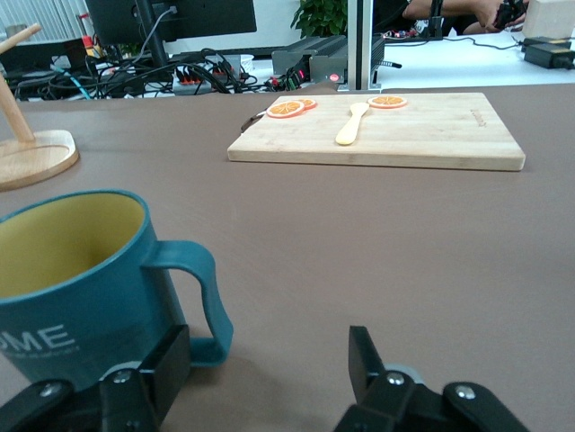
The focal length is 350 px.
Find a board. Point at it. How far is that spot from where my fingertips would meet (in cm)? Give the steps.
Where the fingertips would meet: pixel (268, 351), depth ≈ 16.4 cm
Board: pixel (386, 132), depth ≈ 43.2 cm
Ahead = object depth - fingertip depth = 43.2 - 16.4 = 26.8 cm
Right of the fingertips ≈ 13.0 cm
Down from the fingertips ≈ -17.0 cm
Distance = sqrt(ahead^2 + right^2 + down^2) = sqrt(26.8^2 + 13.0^2 + (-17.0)^2) = 34.3 cm
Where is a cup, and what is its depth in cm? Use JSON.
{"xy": [85, 288], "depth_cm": 13.0}
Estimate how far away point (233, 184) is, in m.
0.392
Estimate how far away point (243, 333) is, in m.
0.220
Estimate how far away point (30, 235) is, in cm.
17.7
